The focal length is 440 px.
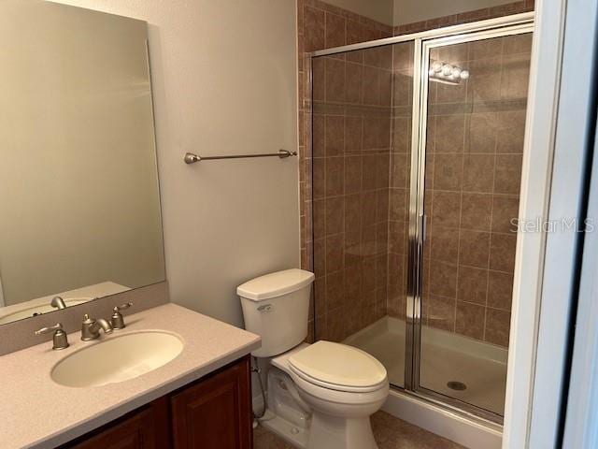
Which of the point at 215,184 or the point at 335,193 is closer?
the point at 215,184

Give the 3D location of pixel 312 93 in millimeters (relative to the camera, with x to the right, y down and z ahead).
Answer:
(81, -783, 2598)

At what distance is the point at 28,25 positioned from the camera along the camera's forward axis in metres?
1.48

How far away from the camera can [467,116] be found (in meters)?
2.75

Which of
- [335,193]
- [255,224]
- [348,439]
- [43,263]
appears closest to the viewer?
[43,263]

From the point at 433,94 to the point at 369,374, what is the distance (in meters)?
1.60

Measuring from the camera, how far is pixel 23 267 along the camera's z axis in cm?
153

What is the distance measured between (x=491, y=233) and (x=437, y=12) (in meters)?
1.56

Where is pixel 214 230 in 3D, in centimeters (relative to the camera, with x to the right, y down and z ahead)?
(-42, 3, 215)

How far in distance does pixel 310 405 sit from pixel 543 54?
1.93 m

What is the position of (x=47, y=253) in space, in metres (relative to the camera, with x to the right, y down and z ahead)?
(-0.92, 0.11, 1.59)

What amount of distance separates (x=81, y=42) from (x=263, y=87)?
3.08 feet

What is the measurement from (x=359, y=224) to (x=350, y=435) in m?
1.41

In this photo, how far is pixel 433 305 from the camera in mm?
3061

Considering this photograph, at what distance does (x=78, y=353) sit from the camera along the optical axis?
59.9 inches

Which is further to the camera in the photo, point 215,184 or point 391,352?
point 391,352

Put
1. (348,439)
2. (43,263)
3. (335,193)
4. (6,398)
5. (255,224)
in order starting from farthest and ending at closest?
(335,193), (255,224), (348,439), (43,263), (6,398)

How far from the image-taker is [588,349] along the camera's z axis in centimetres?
40

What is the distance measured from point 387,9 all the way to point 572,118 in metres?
3.17

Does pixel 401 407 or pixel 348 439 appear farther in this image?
pixel 401 407

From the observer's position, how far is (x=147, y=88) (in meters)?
1.80

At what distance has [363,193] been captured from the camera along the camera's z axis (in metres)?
2.98

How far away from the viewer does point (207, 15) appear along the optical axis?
1988 millimetres
